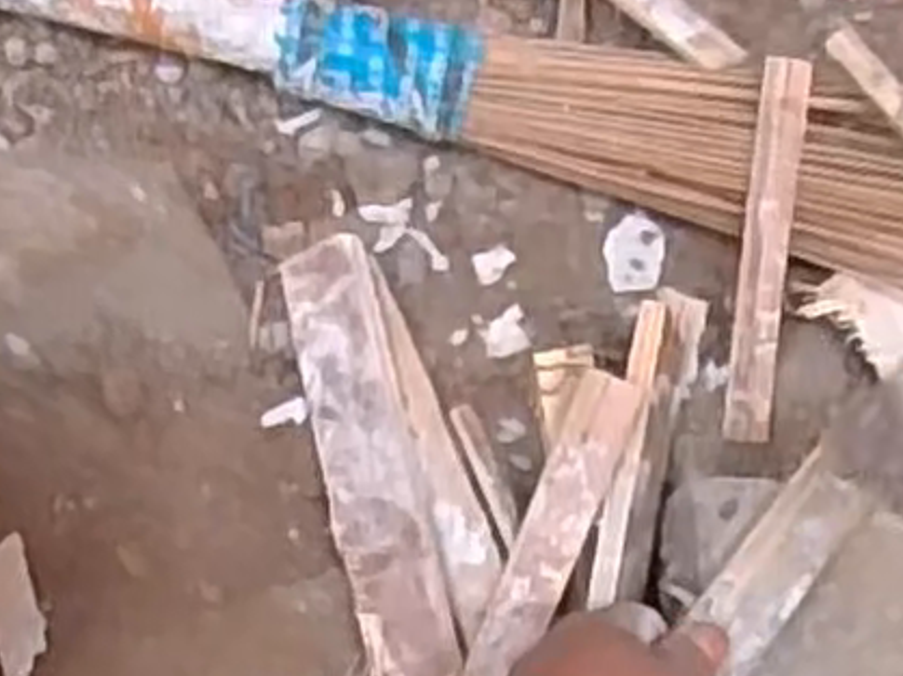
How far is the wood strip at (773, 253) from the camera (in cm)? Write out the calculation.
Endpoints: (788, 59), (743, 446)
Actual span ≈ 16.9 cm
Span in the image = √((788 - 743)² + (446 - 59)²) = 390 px
Focal length ≈ 1550 px
Distance from the camera = focal length · actual span / span in the image = 1550 · 16.9 / 390 = 67.2 cm
